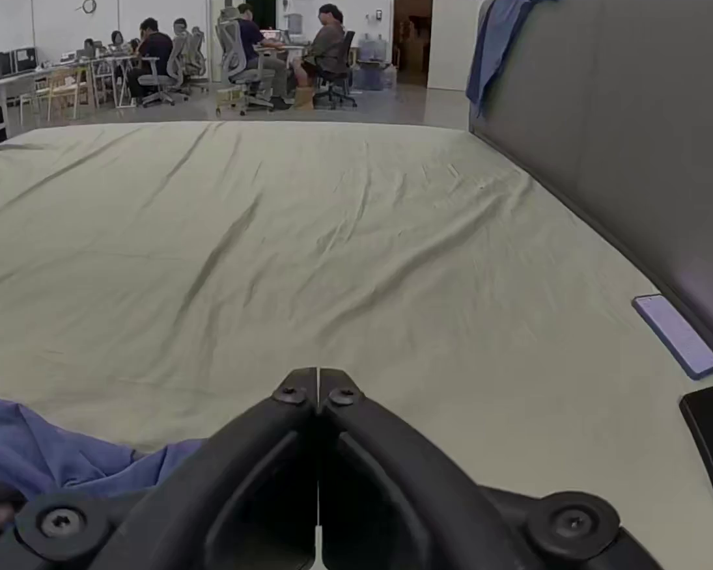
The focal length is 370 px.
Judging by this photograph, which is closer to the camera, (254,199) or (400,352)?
(400,352)

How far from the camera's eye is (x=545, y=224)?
2.178 ft

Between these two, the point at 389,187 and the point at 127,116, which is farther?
the point at 127,116

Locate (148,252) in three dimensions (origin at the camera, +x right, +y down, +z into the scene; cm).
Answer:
(-31.3, -3.9, 50.0)

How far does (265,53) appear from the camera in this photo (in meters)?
3.423

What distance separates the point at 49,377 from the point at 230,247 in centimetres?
31.7

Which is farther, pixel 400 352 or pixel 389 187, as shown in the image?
pixel 389 187

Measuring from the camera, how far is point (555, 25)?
2.082ft

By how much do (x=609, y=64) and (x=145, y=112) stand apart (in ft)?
15.648

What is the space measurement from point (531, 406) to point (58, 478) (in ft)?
1.425

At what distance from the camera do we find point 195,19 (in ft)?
17.067

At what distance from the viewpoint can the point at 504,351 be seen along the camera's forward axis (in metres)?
0.405

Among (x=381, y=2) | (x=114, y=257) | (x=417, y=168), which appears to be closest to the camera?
(x=114, y=257)

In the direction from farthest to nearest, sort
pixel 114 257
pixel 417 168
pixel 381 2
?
pixel 381 2 → pixel 417 168 → pixel 114 257

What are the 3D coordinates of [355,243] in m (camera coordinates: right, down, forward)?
(-0.002, -0.064, 0.572)

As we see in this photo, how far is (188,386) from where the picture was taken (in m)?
0.333

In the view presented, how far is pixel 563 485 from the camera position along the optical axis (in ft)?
0.890

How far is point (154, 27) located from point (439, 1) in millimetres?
5126

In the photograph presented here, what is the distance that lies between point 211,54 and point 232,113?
11.088ft

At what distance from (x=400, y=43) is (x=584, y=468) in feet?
24.111

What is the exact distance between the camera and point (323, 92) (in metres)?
4.155

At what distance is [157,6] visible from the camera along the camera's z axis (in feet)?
16.097

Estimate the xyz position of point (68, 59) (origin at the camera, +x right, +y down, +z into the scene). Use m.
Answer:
(-4.598, -3.399, 3.869)
